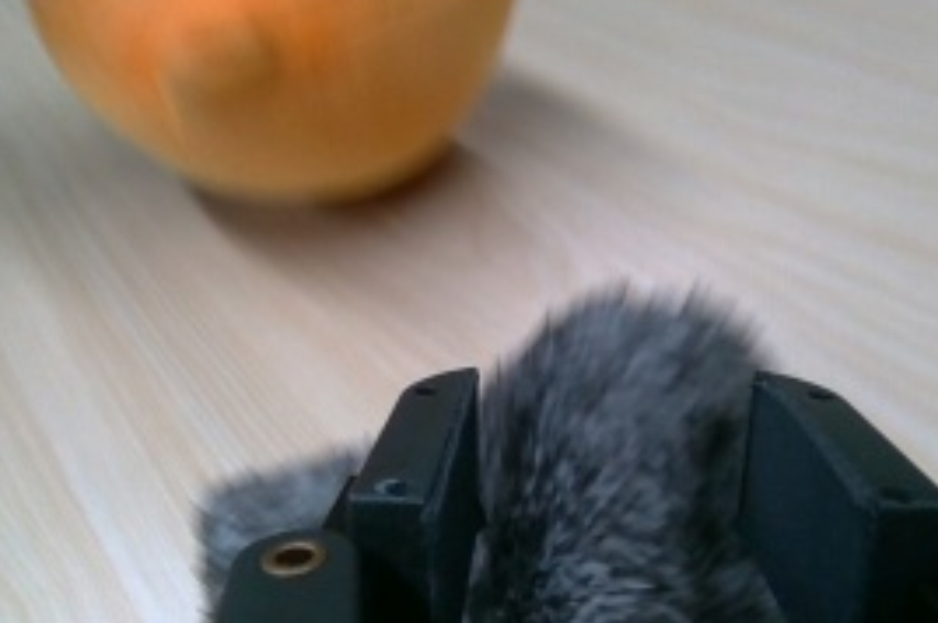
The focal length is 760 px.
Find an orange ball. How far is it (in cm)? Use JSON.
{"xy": [288, 68], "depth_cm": 19.7}
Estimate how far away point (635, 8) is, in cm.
34.3
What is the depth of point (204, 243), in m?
0.26
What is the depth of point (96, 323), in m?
0.24
